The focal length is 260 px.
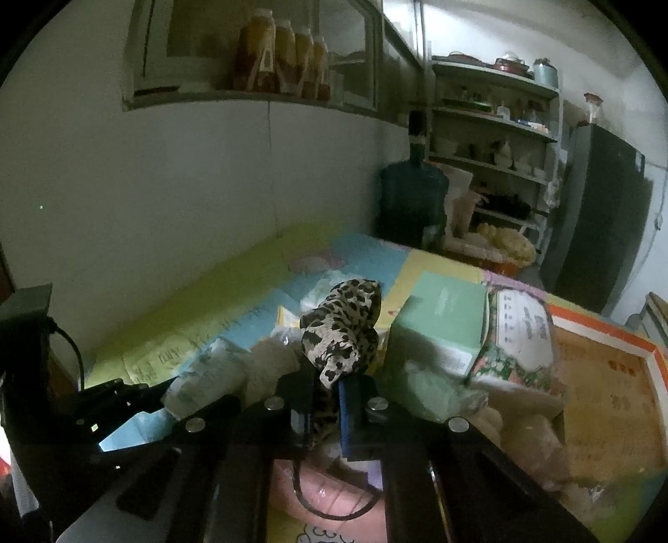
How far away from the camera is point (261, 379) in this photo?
0.521ft

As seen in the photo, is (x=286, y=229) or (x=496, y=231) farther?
(x=496, y=231)

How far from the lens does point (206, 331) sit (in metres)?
0.255

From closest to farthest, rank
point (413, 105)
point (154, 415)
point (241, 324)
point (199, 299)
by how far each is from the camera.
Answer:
1. point (154, 415)
2. point (241, 324)
3. point (199, 299)
4. point (413, 105)

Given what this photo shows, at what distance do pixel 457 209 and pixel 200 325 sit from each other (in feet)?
4.278

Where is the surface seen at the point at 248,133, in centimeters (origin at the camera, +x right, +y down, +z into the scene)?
(-13.1, -24.5, 35.0)

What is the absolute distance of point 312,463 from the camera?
11.5 centimetres

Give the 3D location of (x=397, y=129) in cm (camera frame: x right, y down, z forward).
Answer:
(31.0, -70.3, 98.4)

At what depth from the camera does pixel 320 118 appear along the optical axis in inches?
19.61

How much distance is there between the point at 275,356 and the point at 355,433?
0.118 m

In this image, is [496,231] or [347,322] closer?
[347,322]

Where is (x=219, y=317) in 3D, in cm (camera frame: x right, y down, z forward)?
(-12.7, 3.7, 27.7)

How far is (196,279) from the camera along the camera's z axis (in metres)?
0.348

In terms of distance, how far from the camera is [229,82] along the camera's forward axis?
31.7 cm

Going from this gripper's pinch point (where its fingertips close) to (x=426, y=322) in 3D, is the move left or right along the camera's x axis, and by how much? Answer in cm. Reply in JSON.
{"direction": "right", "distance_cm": 6.7}

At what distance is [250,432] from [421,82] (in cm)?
229.1

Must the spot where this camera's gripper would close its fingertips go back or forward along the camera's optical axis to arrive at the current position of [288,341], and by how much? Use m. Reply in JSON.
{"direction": "forward", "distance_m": 0.074}

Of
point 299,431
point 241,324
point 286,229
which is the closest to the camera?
point 299,431

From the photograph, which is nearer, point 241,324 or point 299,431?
point 299,431

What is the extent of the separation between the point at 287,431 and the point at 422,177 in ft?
3.078

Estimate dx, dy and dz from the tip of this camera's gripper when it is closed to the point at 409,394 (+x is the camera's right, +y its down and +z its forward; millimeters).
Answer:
(46, 27, 7)

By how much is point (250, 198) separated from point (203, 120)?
0.161 meters

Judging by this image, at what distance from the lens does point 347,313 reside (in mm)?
132

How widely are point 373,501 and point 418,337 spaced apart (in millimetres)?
109

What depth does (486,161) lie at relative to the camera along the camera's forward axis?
4.753ft

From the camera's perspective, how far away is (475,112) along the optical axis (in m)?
1.254

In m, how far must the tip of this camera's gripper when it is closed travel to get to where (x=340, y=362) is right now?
0.030
